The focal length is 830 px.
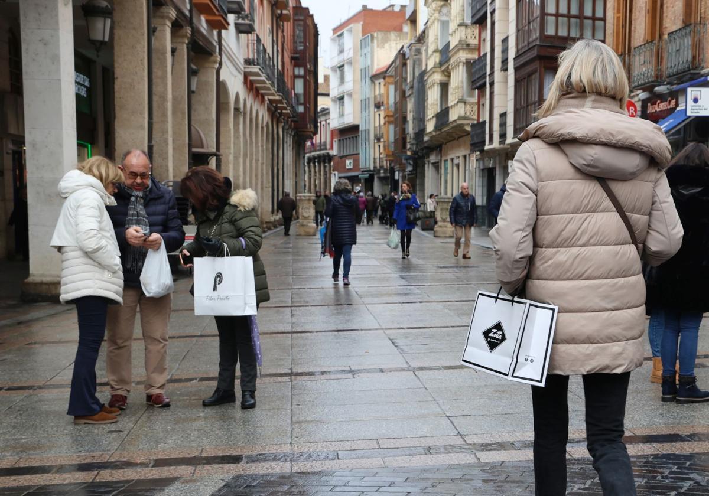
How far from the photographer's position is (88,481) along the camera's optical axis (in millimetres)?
4438

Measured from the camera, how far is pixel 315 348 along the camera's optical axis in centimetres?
813

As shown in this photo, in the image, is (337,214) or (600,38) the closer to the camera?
(337,214)

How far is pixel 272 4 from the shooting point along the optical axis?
4259 cm

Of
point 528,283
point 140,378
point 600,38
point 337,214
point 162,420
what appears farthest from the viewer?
point 600,38

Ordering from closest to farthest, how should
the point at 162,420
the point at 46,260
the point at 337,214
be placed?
the point at 162,420
the point at 46,260
the point at 337,214

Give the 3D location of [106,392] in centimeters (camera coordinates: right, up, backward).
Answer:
(-192, -112, -643)

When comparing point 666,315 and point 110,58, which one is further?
point 110,58

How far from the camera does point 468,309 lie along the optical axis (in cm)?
1075

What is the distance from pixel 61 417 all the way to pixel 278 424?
1563mm

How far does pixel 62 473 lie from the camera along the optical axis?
459 centimetres

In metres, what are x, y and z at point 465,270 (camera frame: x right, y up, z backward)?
(2.21, -0.44, -16.55)

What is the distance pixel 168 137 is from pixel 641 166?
15366 mm

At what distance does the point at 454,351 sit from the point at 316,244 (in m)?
19.0

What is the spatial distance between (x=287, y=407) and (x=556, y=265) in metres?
3.20

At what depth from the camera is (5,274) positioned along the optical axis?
50.3 feet

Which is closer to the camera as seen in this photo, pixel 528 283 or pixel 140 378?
pixel 528 283

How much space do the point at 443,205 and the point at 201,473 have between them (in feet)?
90.2

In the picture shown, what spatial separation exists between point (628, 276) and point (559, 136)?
0.62 meters

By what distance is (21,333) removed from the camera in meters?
9.13

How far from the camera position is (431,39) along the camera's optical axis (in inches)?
2069

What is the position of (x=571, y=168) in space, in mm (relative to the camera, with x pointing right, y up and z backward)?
(827, 303, -3174)

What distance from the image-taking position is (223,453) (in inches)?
192
